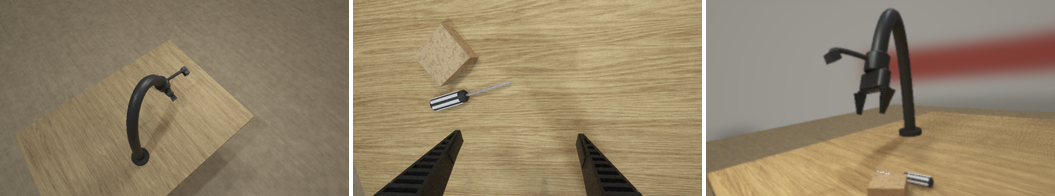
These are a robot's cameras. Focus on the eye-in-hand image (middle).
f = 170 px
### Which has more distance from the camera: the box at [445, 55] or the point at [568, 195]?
the point at [568, 195]

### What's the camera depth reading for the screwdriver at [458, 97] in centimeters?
27.8 cm

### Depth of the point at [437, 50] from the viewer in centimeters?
25.1 cm

